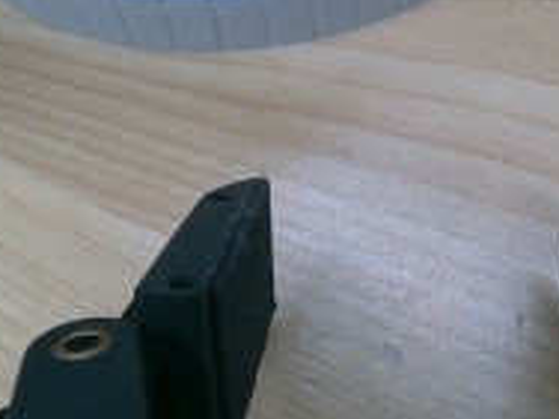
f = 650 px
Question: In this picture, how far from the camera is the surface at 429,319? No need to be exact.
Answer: 4 inches.

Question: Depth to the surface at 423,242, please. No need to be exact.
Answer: 5 inches.

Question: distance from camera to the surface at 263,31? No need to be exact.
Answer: 5 inches.

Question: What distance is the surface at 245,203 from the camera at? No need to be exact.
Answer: 3 inches.

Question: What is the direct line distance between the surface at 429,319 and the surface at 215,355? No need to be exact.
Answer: 2 inches.

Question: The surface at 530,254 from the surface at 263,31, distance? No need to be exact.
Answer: 3 inches.

